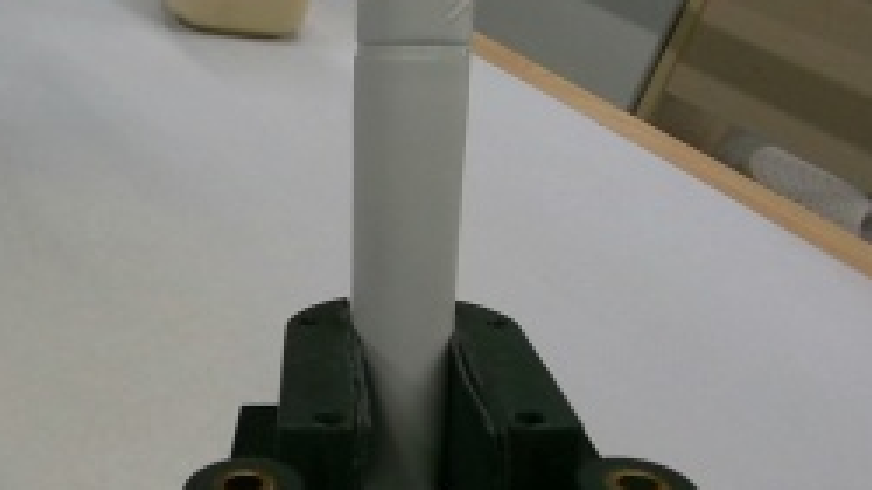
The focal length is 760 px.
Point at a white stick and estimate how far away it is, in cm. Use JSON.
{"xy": [418, 117], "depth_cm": 7.2}
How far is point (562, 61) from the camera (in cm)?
153.3
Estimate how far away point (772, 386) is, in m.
0.286
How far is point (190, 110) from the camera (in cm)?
36.3
